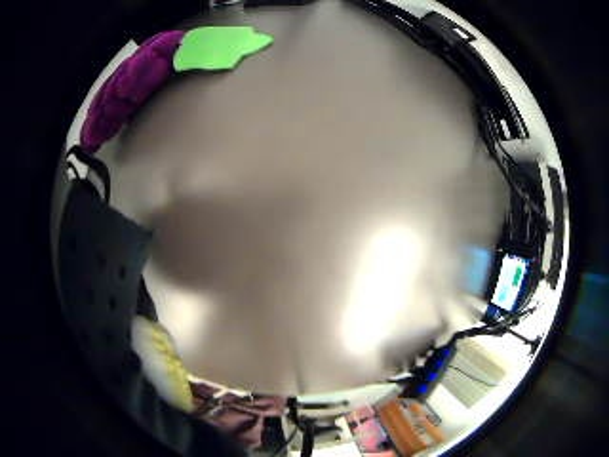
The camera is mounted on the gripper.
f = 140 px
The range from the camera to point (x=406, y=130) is 6.8 cm.
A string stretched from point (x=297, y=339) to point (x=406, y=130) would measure 14.1 cm.
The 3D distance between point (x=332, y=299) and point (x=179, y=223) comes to 8.7 cm.
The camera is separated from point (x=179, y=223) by 5.2 cm.
